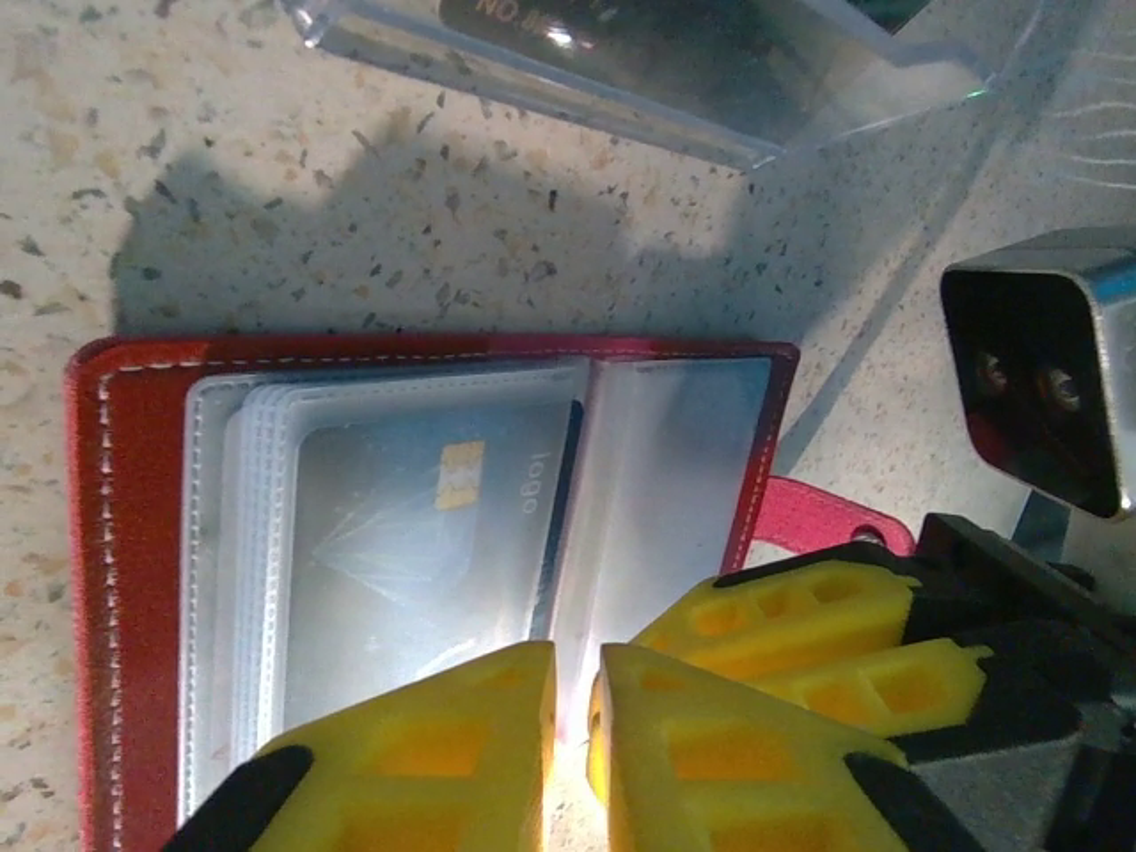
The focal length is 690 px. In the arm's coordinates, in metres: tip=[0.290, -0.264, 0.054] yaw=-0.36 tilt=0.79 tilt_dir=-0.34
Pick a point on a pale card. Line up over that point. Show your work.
Pale card: at (426, 524)
Going straight down, the gripper lands at: (446, 578)
Offset right in the image ≈ -0.002 m
Offset up in the image ≈ 0.012 m
Image right, in the arm's axes = (cos(yaw), sin(yaw)) = (cos(-0.36), sin(-0.36)) = (0.936, -0.352)
Image up, in the arm's axes = (-sin(yaw), cos(yaw)) = (0.352, 0.936)
Move = offset right · image right + offset up · image up = -0.002 · (0.936, -0.352) + 0.012 · (0.352, 0.936) = (0.002, 0.012) m
Goal = tip + move = (0.290, -0.264) + (0.002, 0.012) = (0.292, -0.252) m
Length of the move = √(0.002² + 0.012²) = 0.012 m
Lined up before moving (within 0.02 m)? 0.012 < 0.02, so yes
